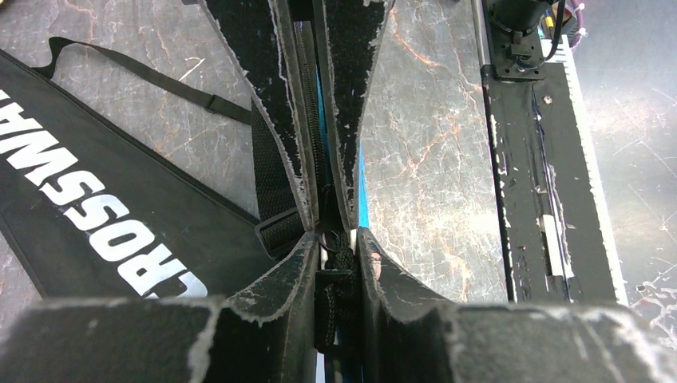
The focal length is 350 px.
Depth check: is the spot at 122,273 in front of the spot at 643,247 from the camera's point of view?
Yes.
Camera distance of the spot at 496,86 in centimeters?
45.9 cm.
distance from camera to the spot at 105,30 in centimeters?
45.7 cm.
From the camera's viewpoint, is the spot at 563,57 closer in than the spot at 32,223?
No.
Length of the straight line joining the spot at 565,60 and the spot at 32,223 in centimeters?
67.8 cm.
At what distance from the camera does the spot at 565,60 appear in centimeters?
47.6 cm.
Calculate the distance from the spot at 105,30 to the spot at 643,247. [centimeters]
72.4 cm.
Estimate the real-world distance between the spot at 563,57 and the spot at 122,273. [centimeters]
60.6 cm.
